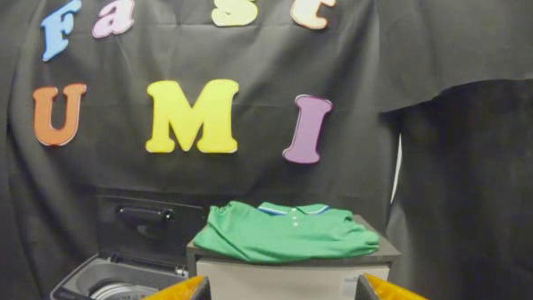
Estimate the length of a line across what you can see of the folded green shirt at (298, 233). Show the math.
True size ≈ 33.1 cm
Endpoints: (200, 231), (381, 236)
Size in the image = √((381 - 200)² + (236 - 231)²) = 181 px
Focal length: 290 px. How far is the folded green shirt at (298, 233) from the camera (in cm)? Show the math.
Distance from the camera = focal length · true size / size in the image = 290 · 33.1 / 181 = 53.0 cm
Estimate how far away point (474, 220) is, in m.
0.61
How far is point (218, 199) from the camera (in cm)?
106.8
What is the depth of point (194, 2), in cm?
95.1
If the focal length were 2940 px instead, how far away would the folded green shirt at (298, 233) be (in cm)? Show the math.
Distance from the camera = focal length · true size / size in the image = 2940 · 33.1 / 181 = 537.6 cm
